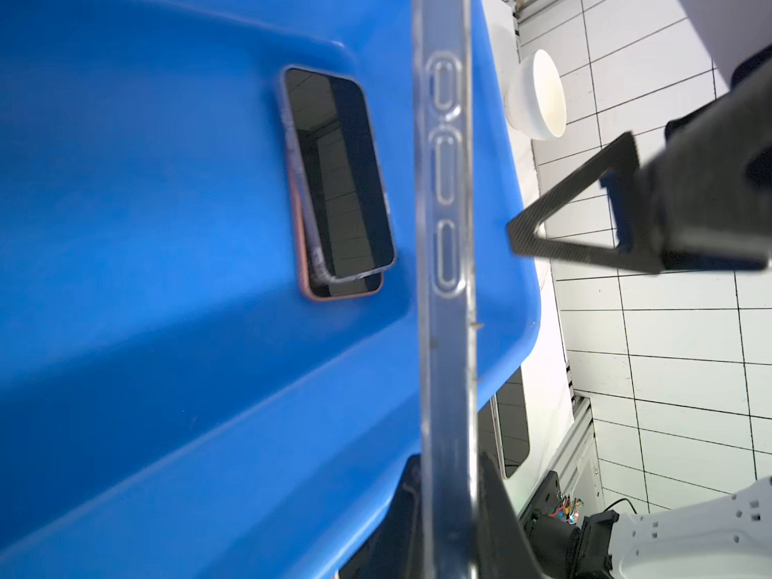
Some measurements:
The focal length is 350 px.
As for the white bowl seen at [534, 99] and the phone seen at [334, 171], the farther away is the white bowl.
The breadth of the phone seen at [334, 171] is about 7.3 cm.
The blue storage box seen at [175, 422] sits 20.0 cm from the camera.
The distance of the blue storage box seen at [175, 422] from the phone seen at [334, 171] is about 18.0 cm.
